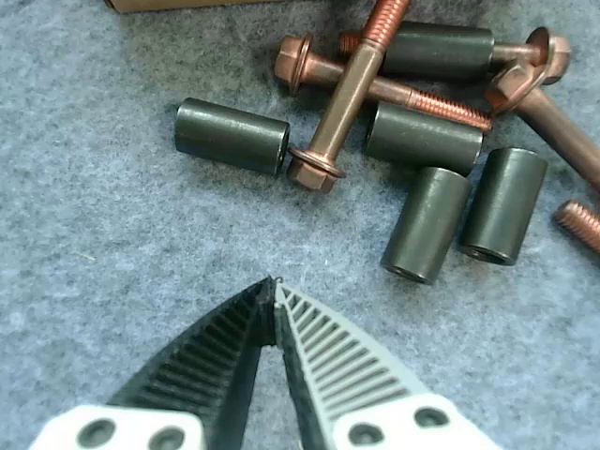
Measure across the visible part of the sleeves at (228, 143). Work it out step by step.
Actual span ≈ 1.7 cm
Opposite edges: (223, 162), (237, 110)
Apparent span = √((237 - 223)² + (162 - 110)²) = 54 px
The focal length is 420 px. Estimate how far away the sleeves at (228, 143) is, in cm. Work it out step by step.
Depth = focal length × actual span / apparent span = 420 × 1.7 / 54 = 13.2 cm
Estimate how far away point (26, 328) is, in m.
0.14
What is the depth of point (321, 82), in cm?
13.7
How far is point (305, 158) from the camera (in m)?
0.13
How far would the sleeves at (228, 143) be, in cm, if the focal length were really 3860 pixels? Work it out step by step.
Depth = focal length × actual span / apparent span = 3860 × 1.7 / 54 = 121.5 cm
